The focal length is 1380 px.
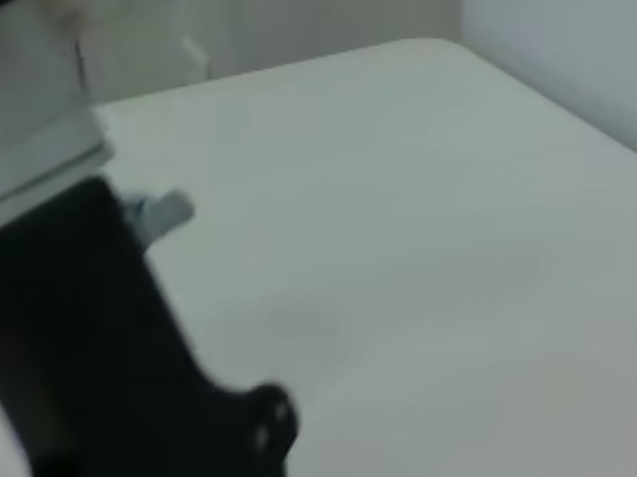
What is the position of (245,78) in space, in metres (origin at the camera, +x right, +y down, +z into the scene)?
(-0.042, -0.093, 0.802)

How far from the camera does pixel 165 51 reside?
1.617 meters

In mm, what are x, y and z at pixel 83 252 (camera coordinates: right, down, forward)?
(-51, 3, 296)

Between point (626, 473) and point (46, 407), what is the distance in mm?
259

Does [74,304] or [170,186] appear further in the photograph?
[170,186]

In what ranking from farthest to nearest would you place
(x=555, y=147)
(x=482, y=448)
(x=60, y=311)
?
(x=555, y=147) → (x=482, y=448) → (x=60, y=311)

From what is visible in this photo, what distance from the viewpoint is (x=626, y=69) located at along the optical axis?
0.707 meters

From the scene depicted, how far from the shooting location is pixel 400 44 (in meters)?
0.834

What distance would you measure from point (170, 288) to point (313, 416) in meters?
0.114

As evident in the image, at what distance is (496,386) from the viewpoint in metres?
0.535

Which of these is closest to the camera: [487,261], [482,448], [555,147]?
[482,448]

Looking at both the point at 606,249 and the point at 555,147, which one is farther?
the point at 555,147

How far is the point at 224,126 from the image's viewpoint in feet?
2.441

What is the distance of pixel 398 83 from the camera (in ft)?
2.582

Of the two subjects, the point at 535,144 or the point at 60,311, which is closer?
the point at 60,311

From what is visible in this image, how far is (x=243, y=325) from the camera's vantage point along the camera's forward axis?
0.578 metres

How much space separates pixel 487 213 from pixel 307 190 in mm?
90

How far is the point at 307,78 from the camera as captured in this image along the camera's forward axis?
798mm

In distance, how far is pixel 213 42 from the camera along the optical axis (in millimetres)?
1495

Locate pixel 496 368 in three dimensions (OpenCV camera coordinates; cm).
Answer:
(7.0, 5.1, 54.6)

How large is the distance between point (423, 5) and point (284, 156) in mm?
425

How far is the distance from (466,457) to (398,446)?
0.025 m

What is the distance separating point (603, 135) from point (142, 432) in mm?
462
